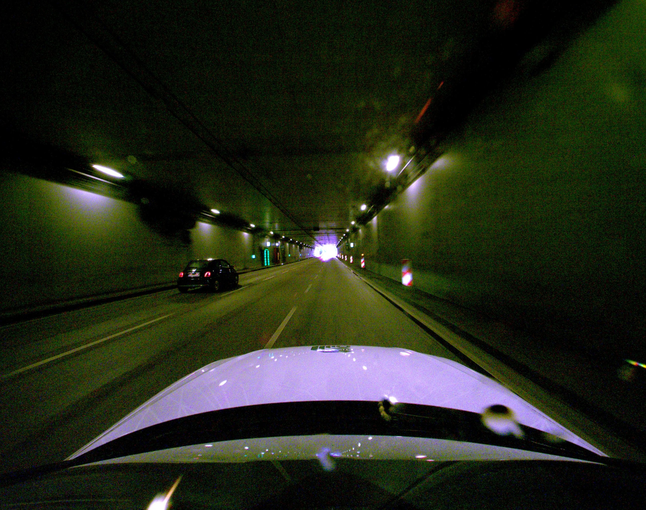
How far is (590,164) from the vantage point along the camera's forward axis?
305 centimetres

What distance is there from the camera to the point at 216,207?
1732cm

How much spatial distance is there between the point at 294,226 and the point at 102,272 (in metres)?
21.3

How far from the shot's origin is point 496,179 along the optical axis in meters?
4.75

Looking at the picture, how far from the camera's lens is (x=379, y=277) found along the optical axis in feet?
46.7

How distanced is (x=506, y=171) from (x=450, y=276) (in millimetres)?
3125

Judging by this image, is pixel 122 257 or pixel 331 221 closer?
pixel 122 257

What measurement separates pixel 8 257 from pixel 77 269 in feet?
6.20

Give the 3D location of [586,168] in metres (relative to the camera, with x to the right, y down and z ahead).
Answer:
(3.33, -1.09, 3.11)

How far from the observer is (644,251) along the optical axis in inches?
101

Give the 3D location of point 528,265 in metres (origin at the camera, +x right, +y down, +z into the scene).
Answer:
(3.39, 0.20, 4.07)

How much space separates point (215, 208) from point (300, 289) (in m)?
10.6

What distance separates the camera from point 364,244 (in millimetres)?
23875

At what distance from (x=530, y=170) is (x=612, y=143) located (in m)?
1.14

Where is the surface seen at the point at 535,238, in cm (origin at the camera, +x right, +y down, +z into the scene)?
(338, -25, 393)

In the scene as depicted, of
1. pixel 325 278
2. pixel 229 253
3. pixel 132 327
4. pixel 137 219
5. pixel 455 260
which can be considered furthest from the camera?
pixel 229 253

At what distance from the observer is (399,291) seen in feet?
29.5

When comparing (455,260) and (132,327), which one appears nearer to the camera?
(132,327)

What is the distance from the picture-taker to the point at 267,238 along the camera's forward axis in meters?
35.3

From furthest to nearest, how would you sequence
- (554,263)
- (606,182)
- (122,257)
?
(122,257), (554,263), (606,182)

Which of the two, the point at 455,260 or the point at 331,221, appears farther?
the point at 331,221

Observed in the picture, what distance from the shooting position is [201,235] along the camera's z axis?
56.7 ft

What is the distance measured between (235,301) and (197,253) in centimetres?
1026
